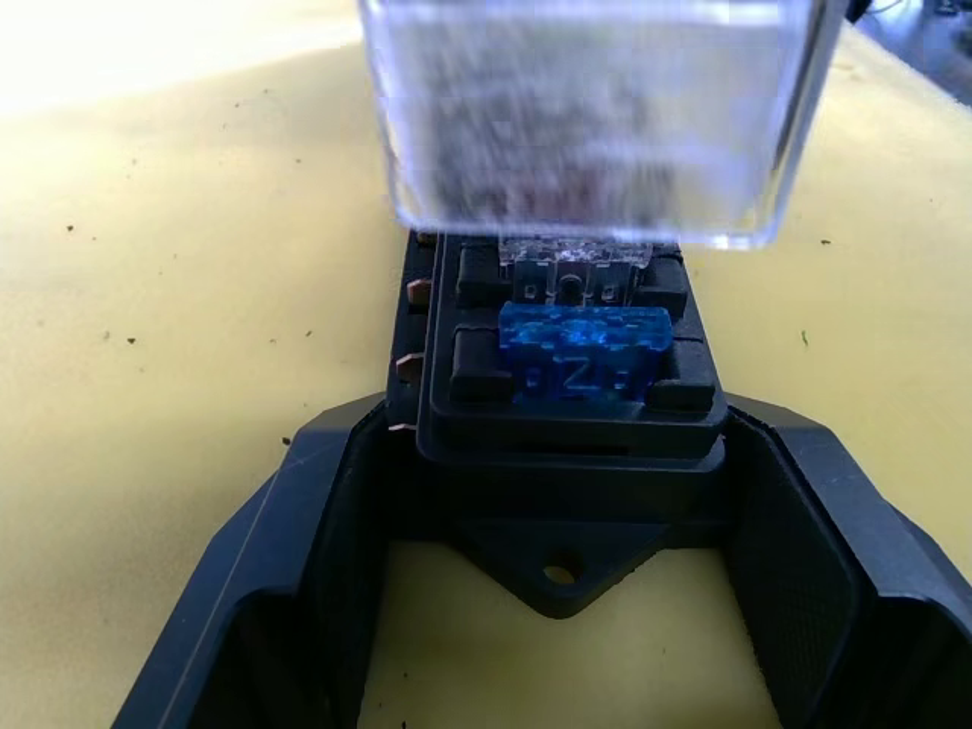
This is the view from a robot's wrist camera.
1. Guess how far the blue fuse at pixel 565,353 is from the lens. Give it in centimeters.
7.4 centimeters
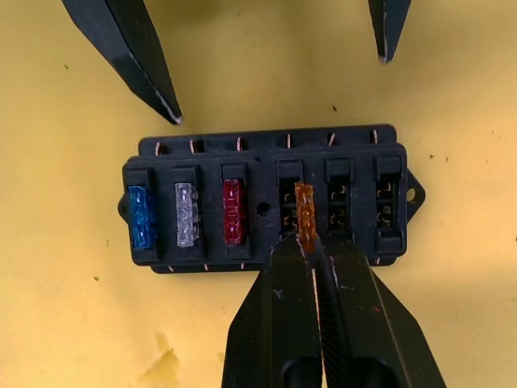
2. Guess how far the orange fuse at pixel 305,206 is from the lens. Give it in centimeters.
10.7 centimeters
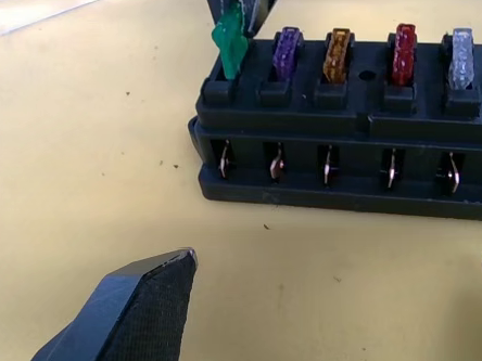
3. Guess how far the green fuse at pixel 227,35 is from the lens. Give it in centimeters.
11.2 centimeters
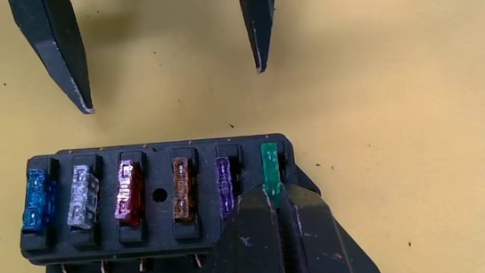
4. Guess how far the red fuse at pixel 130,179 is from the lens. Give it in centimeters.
11.2 centimeters
